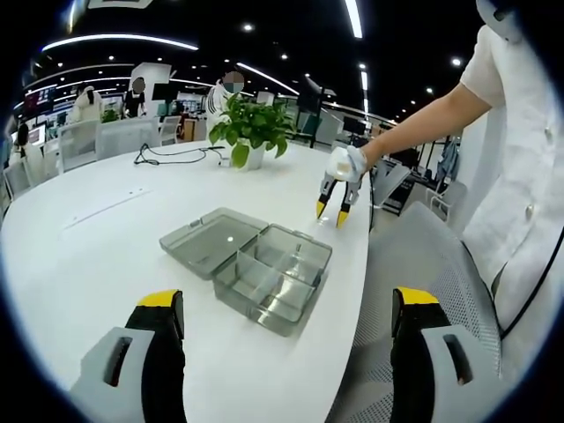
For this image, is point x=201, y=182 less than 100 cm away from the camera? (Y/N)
Y
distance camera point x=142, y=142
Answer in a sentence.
Seen from the camera, point x=142, y=142 lies at a depth of 82.1 cm.
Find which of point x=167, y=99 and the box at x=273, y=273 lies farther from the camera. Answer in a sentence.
Comparing point x=167, y=99 with the box at x=273, y=273, the object at greater depth is point x=167, y=99.
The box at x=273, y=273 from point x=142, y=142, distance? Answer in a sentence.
In the real scene, the box at x=273, y=273 and point x=142, y=142 are separated by 113.6 cm, point to point.
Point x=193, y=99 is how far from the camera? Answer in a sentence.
Point x=193, y=99 has a depth from the camera of 415.5 cm.
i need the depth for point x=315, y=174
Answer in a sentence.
The camera is separated from point x=315, y=174 by 88.0 cm.
